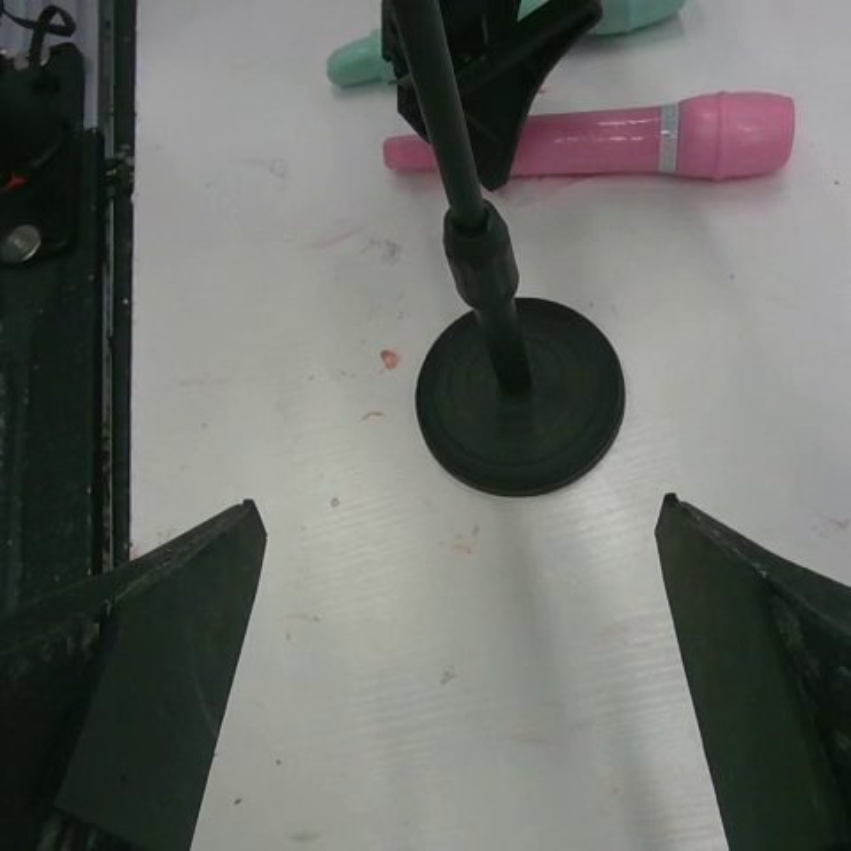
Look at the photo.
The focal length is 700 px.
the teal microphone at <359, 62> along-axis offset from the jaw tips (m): 0.398
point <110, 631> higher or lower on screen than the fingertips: lower
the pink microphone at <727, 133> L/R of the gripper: right
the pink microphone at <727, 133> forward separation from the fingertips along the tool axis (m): 0.276
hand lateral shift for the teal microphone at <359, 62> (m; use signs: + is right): -0.075
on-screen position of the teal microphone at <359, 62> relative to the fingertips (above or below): above
